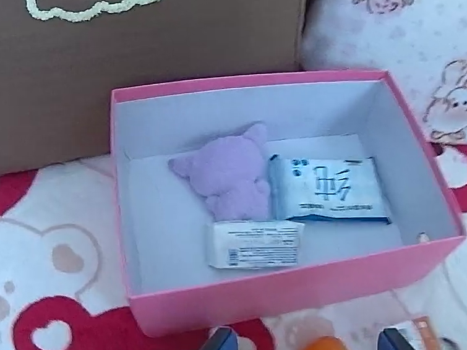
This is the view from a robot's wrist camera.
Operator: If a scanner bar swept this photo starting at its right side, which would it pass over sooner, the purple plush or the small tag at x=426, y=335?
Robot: the small tag
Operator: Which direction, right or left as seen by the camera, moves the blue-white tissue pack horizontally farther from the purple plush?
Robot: right
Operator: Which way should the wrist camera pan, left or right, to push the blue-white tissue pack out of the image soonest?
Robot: left
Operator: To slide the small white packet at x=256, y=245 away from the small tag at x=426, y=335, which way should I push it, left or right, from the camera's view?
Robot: left
